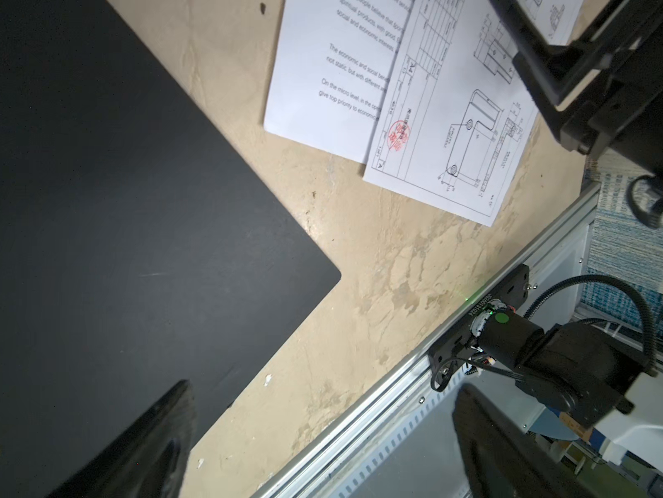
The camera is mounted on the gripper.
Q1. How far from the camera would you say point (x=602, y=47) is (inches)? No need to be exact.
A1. 5 inches

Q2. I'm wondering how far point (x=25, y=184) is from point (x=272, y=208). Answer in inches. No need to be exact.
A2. 5 inches

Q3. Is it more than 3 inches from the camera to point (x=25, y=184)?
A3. yep

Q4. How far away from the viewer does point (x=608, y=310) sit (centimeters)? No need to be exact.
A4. 57 centimeters

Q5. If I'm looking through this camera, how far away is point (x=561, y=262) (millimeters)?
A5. 470 millimeters

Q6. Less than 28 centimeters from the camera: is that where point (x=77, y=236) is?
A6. yep

